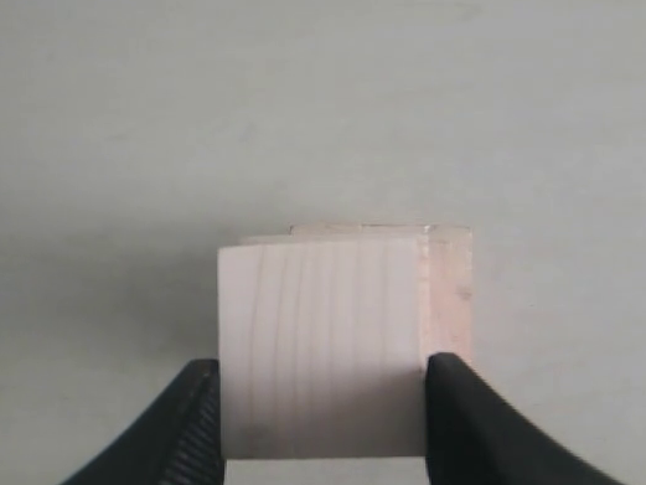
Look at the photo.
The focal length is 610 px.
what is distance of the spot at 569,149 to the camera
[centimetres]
About 33.3 cm

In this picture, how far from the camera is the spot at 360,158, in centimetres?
About 34.8 cm

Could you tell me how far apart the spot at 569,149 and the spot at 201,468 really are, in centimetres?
About 30.5 cm

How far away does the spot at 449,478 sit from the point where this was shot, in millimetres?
About 76 mm

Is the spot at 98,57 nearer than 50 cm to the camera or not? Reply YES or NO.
YES

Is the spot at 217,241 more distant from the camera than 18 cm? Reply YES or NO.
YES

